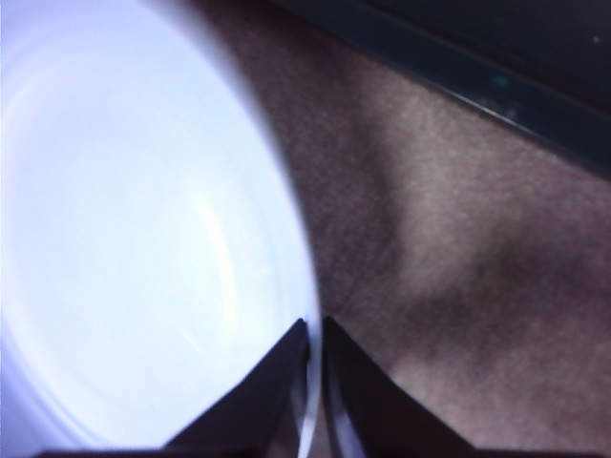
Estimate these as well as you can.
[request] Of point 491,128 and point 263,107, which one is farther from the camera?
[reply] point 263,107
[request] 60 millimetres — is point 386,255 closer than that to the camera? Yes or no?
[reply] No.
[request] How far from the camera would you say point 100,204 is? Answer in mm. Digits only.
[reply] 157
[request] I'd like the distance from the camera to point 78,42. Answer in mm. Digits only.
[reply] 147
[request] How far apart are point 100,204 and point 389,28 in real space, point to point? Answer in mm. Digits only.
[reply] 115
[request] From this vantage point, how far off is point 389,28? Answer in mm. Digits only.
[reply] 116
